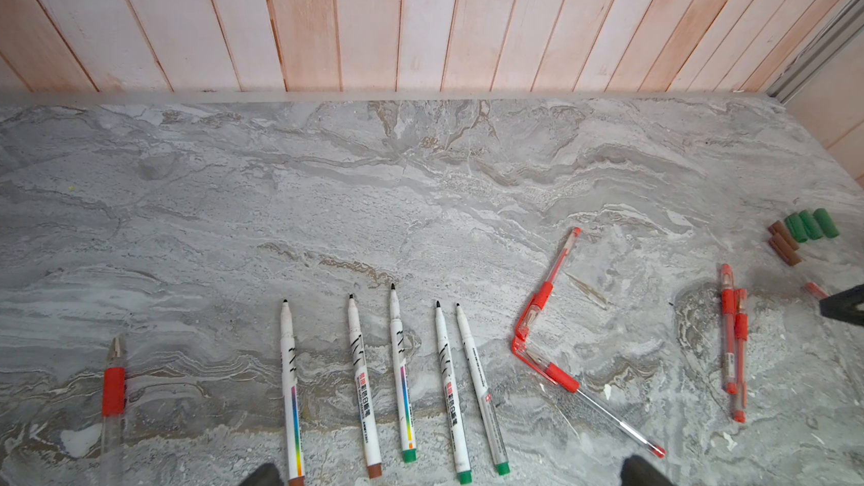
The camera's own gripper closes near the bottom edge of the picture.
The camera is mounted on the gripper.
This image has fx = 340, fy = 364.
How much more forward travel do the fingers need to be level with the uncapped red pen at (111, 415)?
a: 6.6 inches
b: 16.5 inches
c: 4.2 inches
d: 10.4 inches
c
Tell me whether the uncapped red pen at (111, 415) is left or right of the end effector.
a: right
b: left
b
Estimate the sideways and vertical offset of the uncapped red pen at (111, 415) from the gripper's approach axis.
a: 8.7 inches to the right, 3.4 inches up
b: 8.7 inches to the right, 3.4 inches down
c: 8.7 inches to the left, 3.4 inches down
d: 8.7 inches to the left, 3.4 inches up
c
